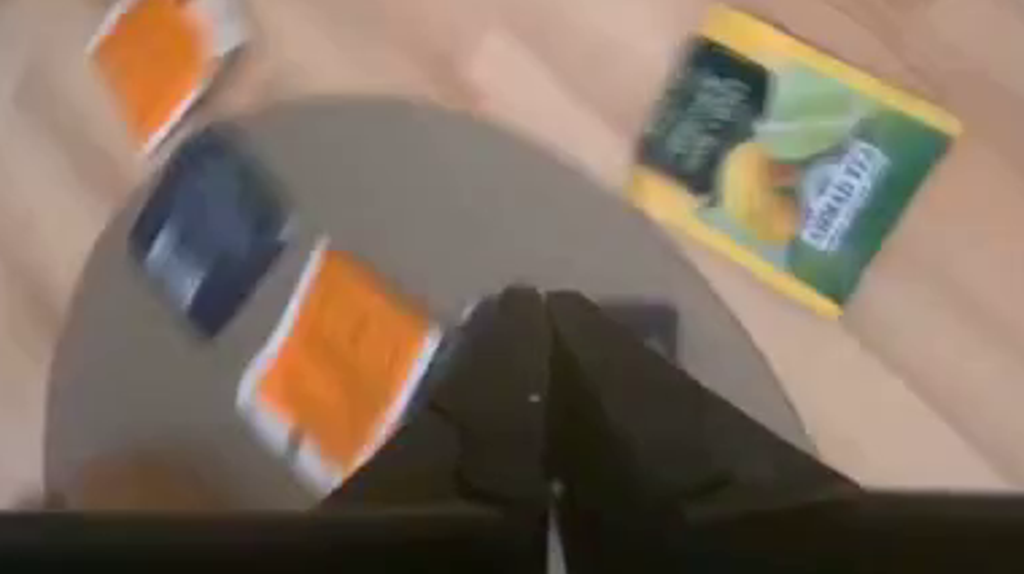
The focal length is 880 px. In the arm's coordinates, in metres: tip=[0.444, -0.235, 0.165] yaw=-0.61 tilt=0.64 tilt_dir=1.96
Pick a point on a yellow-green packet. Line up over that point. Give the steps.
Yellow-green packet: pixel (790, 149)
Where the gripper would land: (806, 229)
Offset right in the image ≈ -0.005 m
Offset up in the image ≈ 0.022 m
Image right, in the arm's axes = (cos(yaw), sin(yaw)) = (cos(-0.61), sin(-0.61)) = (0.820, -0.573)
Image up, in the arm's axes = (-sin(yaw), cos(yaw)) = (0.573, 0.820)
Move = offset right × image right + offset up × image up = -0.005 × (0.820, -0.573) + 0.022 × (0.573, 0.820) = (0.009, 0.021) m
Goal = tip + move = (0.444, -0.235) + (0.009, 0.021) = (0.453, -0.214) m
Distance to move = √(0.009² + 0.021²) = 0.023 m
Lined up already (within 0.02 m)? 0.023 ≥ 0.02, so no
